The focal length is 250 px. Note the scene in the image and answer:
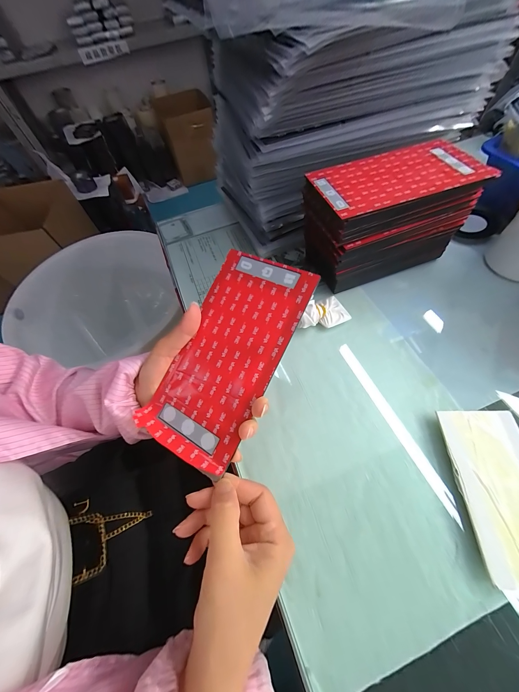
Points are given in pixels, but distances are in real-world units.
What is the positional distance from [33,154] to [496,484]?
9.193ft

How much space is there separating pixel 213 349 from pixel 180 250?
0.303 meters

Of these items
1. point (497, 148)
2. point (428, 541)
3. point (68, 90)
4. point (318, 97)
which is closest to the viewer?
point (428, 541)

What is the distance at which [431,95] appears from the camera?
1.103 ft

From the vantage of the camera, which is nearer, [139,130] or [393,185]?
[393,185]

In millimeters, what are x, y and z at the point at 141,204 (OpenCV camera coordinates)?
(-725, -874, 1539)

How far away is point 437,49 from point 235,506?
543mm

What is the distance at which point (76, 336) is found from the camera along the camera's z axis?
3.064 feet

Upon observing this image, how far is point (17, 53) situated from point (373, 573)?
2.855 m

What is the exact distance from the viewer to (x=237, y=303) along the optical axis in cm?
24.2

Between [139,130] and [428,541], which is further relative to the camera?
[139,130]

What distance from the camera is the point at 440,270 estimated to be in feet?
1.395

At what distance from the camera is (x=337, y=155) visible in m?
0.350

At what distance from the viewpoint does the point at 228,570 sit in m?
0.159

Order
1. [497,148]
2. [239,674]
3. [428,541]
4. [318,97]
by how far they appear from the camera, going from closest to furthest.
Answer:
[239,674], [428,541], [318,97], [497,148]

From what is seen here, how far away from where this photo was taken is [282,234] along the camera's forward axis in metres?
0.423

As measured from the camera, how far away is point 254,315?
0.768 ft

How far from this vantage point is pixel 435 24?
0.285 metres

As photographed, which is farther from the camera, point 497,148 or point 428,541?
point 497,148

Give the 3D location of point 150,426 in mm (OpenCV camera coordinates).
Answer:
(-100, 74, 228)

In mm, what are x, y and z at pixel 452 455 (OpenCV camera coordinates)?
(204, 116, 264)

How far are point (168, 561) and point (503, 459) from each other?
47.7cm

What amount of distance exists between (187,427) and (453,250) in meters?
0.489
